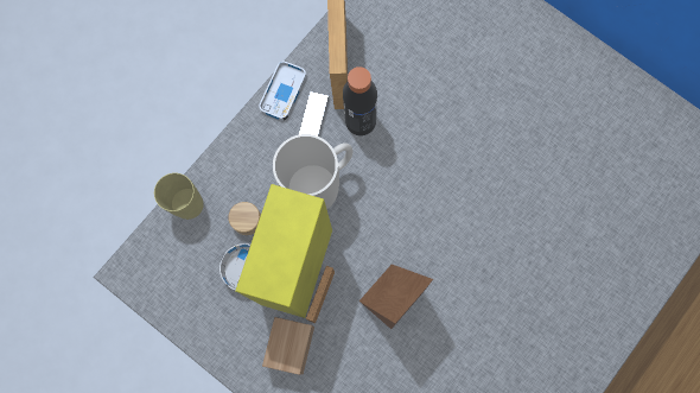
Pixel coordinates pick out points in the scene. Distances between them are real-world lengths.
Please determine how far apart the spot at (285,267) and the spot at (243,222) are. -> 191mm
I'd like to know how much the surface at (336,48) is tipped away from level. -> 0°
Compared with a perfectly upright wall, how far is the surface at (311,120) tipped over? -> 90°
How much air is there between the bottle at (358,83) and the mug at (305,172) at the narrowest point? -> 43mm
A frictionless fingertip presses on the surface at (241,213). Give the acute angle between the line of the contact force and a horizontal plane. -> 90°
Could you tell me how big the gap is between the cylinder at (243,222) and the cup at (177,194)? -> 43mm
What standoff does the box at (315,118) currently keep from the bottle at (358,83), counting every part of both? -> 32mm
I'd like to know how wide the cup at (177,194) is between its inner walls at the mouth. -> 52mm
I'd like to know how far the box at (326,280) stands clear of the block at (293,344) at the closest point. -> 5mm
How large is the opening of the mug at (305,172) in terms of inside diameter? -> 78mm
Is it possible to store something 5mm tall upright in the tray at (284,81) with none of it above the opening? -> Yes
